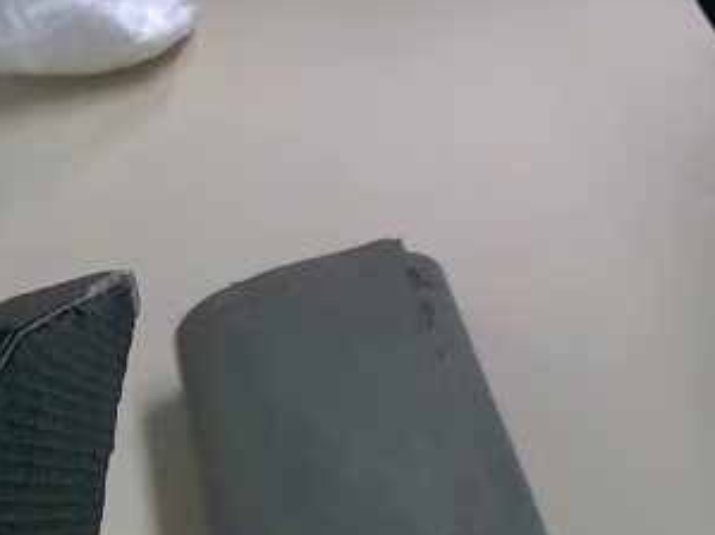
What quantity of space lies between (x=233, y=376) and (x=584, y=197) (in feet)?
0.357

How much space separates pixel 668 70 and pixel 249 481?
6.85 inches

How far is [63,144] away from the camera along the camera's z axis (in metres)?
0.270

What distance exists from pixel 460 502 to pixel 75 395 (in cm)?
9.5

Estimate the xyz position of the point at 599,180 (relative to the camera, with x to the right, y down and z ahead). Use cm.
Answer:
(6.4, -2.3, 24.7)

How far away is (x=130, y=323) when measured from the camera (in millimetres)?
102

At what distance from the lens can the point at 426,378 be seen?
0.588ft

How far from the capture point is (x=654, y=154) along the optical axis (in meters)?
0.251

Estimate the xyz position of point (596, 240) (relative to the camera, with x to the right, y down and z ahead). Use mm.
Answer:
(60, -7, 236)

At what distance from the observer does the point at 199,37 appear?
11.49 inches

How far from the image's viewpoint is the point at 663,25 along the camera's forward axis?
280 millimetres

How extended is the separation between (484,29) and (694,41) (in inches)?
2.47

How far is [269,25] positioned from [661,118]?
0.122m

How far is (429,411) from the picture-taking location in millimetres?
175

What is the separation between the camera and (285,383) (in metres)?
0.182

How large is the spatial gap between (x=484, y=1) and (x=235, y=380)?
0.163m

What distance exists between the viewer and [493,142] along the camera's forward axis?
25.8 cm

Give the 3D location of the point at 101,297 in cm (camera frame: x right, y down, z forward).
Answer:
(-2.5, 0.3, 9.4)

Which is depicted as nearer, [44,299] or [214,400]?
[44,299]
